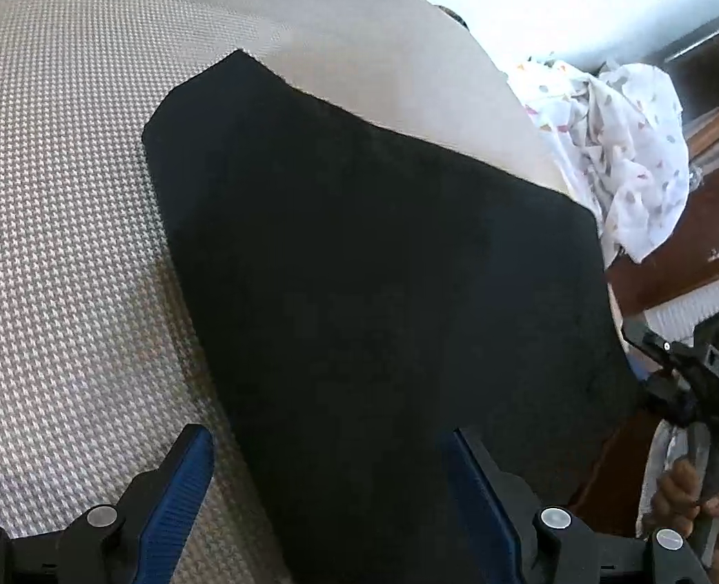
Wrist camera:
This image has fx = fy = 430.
> Is the white patterned cloth at (622, 157) or is pixel (213, 58) the farther one from the camera?
white patterned cloth at (622, 157)
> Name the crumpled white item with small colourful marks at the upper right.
a patterned cloth
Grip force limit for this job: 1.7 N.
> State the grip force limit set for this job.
1.7 N
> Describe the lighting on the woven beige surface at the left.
soft and fairly even
> Estimate how far pixel (213, 58) lies from pixel (406, 23) in the physical scene. Measure in meters. Just the number.
0.31
> How far do you reckon pixel (158, 460) is from pixel (381, 17)? Measure in meters. Just the number.
0.43
> Distance of pixel (379, 569) relative to the white patterned cloth at (622, 157)? Measure in meters. Just the number.
1.01
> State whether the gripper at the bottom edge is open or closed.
open
